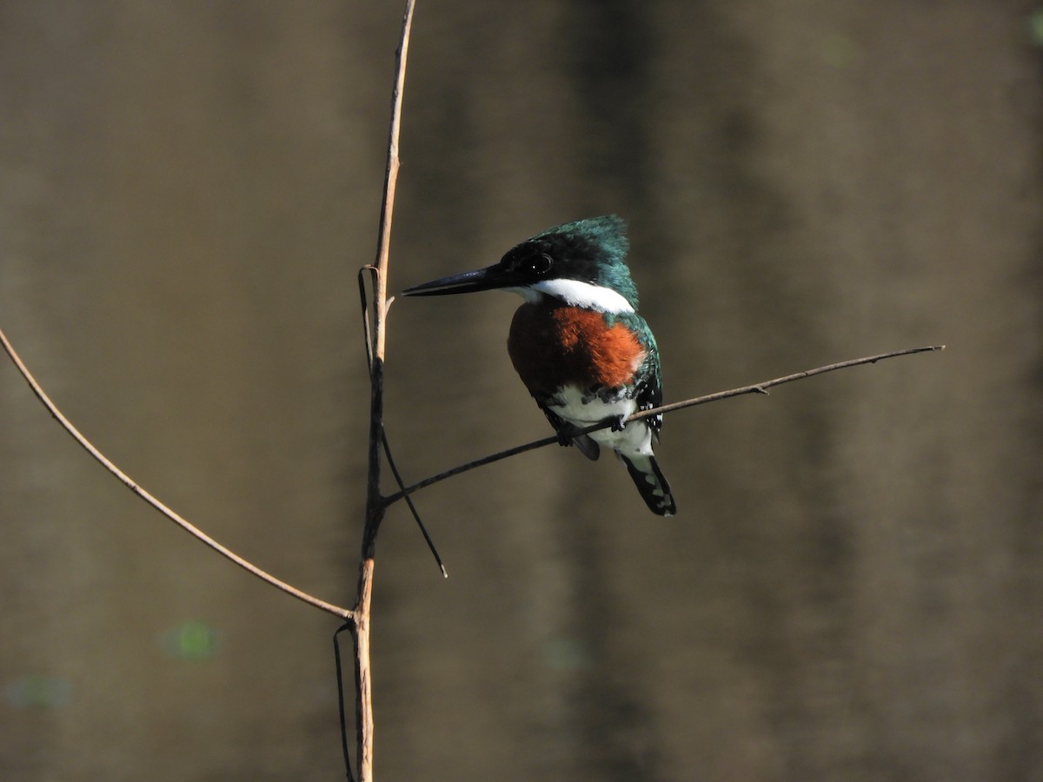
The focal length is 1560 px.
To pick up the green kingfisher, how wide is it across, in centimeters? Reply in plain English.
Close to 5.9 cm.
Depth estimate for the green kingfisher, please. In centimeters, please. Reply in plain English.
About 68.4 cm from the camera.
